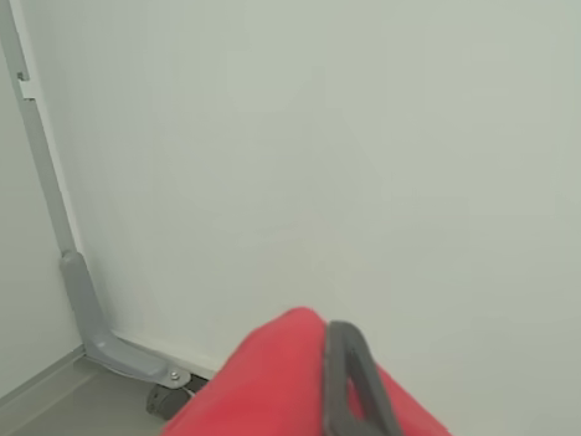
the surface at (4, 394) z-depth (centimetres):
91.1
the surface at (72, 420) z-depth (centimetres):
95.8
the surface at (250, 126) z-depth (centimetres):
73.3
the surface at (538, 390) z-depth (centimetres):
66.2
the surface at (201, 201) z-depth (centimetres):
82.4
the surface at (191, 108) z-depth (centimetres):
76.9
